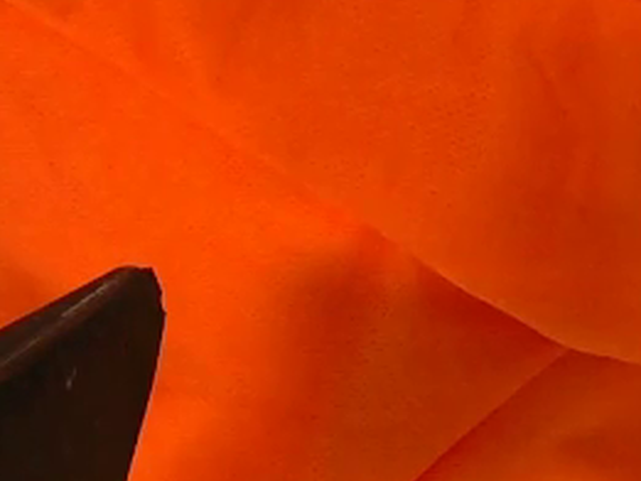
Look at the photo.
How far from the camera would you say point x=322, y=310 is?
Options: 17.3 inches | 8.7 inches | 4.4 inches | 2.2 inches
8.7 inches
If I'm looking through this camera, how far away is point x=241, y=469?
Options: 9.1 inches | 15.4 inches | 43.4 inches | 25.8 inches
9.1 inches
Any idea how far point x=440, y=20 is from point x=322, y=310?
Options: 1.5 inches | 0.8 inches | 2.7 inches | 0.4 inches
2.7 inches
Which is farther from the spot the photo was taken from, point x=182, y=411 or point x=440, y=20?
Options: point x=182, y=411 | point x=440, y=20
point x=182, y=411
